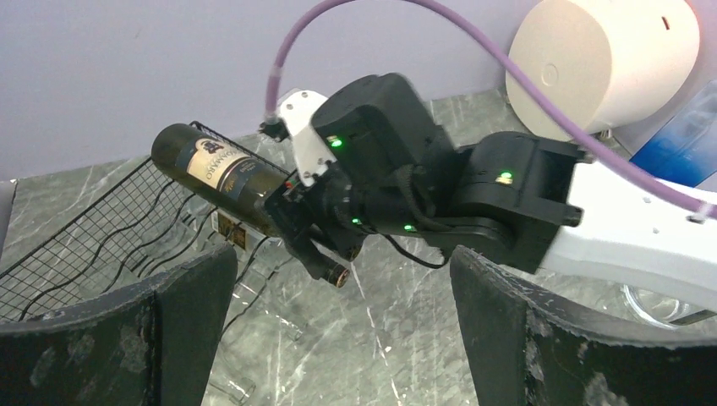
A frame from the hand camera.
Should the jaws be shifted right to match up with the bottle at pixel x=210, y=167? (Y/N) N
